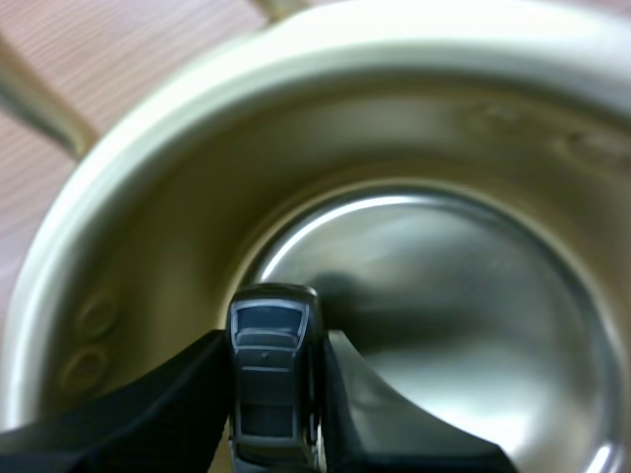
depth from camera for the point at (312, 374)
(A) 103 mm
(B) 15 mm
(C) 28 mm
(D) 54 mm
A
State how much farther from the camera the point at (23, 86) is than the point at (88, 426).
(A) 271 mm
(B) 183 mm
(C) 124 mm
(D) 402 mm
C
Compute the depth of the point at (272, 268) in camera coordinates.
(A) 141 mm
(B) 78 mm
A
How far away from the viewer does the point at (373, 421) sit?
(A) 61 mm
(B) 32 mm
A
What distance separates the point at (1, 146) from the camera?
(A) 190 mm
(B) 341 mm
A
